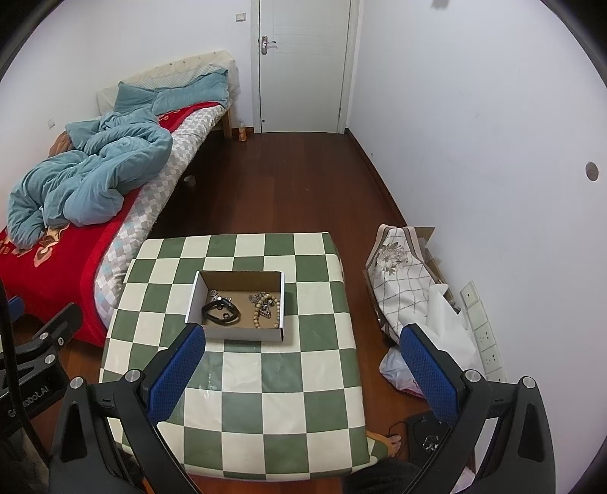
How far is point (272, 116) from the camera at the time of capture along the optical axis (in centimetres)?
200.6

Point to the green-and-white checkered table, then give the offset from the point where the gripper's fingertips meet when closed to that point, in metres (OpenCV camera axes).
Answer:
(266, 399), offset (-0.066, 0.219, 0.235)

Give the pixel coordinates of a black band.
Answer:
[221,314]

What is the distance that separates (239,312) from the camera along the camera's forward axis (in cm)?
47.2

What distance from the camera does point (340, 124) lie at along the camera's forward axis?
2.133 m

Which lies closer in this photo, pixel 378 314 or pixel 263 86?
pixel 378 314

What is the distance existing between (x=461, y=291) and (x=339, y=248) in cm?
64.4

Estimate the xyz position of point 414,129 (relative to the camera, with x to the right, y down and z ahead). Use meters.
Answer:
(0.597, -0.682, 1.000)

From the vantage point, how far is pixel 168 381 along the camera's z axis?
69 millimetres

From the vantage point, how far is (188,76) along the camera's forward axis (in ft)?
4.780

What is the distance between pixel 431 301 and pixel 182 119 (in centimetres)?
171.3

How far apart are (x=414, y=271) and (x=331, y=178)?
1.027 meters

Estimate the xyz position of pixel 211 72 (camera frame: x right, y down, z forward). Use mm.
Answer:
(-799, -1642, 1460)

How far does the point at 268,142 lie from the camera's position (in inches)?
79.14

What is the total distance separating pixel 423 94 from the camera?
0.837 metres

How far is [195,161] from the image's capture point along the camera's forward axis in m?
1.763

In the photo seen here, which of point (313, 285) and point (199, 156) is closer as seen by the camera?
point (313, 285)

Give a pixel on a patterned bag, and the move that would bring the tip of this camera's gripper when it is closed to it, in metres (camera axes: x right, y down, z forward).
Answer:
[402,281], offset (0.370, 0.050, 0.674)

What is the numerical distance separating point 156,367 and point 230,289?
44.0 cm

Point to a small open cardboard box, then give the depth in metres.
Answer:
(235, 334), 0.408 metres

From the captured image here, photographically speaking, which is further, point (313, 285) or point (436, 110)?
point (436, 110)
